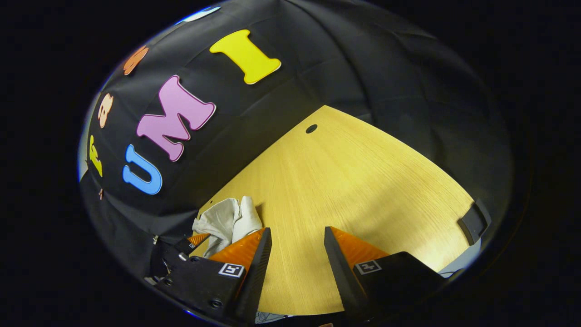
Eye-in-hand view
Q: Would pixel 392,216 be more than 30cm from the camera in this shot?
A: no
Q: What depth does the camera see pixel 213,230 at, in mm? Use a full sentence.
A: The z-distance from the camera to pixel 213,230 is 347mm.
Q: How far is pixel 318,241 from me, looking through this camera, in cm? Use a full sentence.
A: Seen from the camera, pixel 318,241 lies at a depth of 24.5cm.
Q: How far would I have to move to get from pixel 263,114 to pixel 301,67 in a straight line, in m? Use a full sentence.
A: The distance of pixel 263,114 from pixel 301,67 is about 0.302m.
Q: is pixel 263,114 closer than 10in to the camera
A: no
